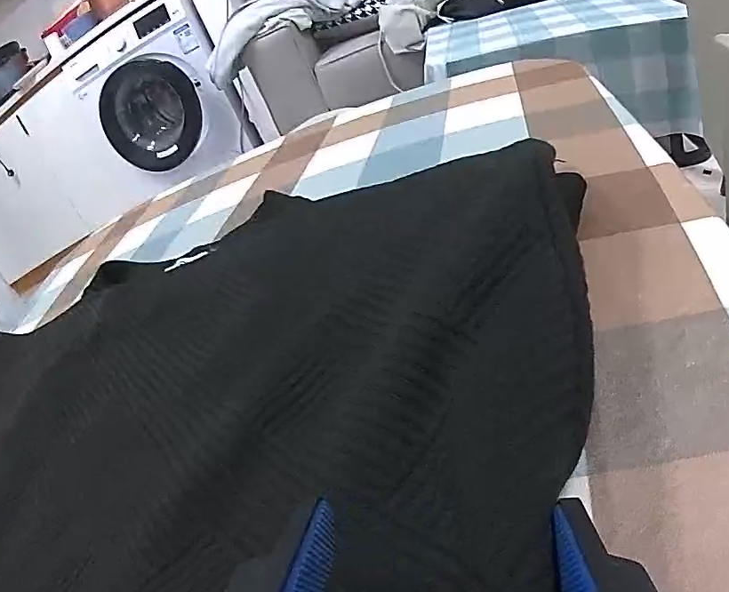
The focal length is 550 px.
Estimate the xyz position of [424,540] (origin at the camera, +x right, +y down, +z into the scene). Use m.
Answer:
(0.016, 0.068, 0.141)

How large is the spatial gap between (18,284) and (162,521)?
12.850 feet

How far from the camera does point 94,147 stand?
8.951 feet

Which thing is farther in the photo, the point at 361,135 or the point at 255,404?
the point at 361,135

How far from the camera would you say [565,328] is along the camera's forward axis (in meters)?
0.189

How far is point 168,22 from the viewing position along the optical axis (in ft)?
7.566

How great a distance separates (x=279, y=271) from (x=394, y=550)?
0.198 metres

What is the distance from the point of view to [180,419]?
0.790ft

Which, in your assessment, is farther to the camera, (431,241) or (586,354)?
(431,241)

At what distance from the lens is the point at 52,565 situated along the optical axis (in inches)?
8.11

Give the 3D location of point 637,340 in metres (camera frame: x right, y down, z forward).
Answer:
(0.102, 0.015, 0.186)

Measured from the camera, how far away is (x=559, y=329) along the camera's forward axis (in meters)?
0.191

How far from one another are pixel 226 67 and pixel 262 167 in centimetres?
171.7

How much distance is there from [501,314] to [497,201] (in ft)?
0.246

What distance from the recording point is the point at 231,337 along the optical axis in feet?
0.913

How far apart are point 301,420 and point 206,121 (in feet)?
8.146

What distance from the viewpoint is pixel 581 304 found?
0.196 meters

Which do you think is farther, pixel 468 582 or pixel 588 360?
pixel 588 360

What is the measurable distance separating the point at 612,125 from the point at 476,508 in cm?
30.0

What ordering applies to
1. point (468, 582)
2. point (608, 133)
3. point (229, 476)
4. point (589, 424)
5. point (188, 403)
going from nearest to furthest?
1. point (468, 582)
2. point (589, 424)
3. point (229, 476)
4. point (188, 403)
5. point (608, 133)

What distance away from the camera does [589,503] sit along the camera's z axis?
14.5 centimetres

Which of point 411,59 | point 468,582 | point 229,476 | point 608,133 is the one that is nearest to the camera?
point 468,582

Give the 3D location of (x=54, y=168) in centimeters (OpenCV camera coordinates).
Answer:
(-184.2, -81.0, 281.2)
